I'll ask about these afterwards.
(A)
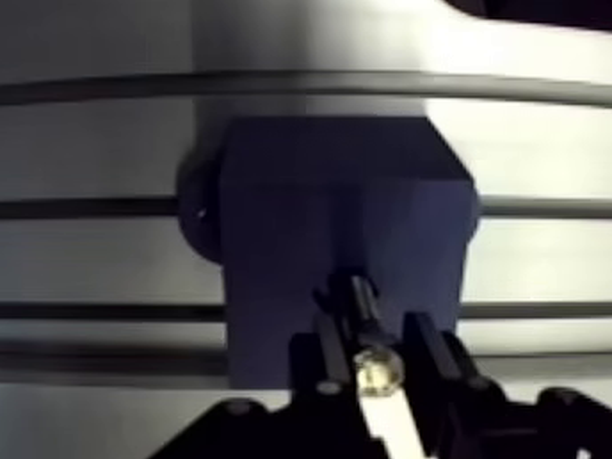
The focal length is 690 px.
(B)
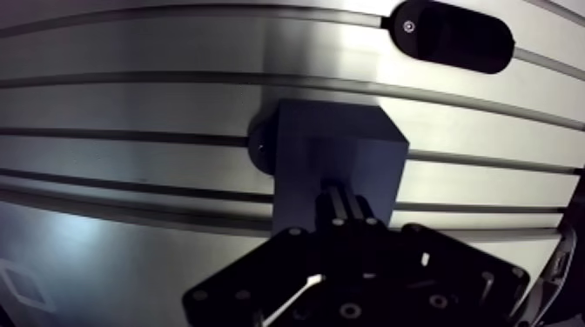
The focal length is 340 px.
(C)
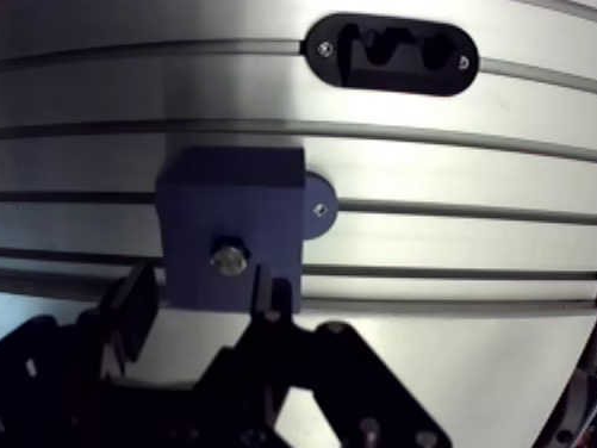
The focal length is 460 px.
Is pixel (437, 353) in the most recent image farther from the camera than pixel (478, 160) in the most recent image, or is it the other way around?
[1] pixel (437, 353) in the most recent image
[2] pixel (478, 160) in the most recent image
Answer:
1
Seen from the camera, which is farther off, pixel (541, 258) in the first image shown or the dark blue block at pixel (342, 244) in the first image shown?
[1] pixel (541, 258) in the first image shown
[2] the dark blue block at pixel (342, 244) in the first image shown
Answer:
1
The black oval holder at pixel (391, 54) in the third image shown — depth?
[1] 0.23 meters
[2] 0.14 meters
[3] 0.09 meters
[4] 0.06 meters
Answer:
1
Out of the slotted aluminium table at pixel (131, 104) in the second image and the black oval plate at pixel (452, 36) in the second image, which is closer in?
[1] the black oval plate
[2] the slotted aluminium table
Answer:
1
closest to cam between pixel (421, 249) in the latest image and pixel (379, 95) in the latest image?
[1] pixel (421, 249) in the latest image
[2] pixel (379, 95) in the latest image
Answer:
2
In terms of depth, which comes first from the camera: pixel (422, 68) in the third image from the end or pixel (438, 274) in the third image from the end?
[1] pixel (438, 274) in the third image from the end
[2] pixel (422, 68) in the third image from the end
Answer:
1
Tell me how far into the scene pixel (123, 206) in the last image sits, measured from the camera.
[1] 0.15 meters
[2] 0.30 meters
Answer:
2
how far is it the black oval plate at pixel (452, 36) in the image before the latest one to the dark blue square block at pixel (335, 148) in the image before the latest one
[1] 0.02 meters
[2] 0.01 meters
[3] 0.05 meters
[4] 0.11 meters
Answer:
4
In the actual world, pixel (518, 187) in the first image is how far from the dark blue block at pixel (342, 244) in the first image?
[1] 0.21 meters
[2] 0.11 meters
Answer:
2
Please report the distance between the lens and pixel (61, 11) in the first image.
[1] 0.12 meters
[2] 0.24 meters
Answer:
2
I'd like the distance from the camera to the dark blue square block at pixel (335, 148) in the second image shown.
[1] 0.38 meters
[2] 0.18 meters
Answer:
2
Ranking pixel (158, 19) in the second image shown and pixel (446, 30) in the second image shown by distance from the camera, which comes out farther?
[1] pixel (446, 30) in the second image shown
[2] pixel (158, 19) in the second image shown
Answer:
2
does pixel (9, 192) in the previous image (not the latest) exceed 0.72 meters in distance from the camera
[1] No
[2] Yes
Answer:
1
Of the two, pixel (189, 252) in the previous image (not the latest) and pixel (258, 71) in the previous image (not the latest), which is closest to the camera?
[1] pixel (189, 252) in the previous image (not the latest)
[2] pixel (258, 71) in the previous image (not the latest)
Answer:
2
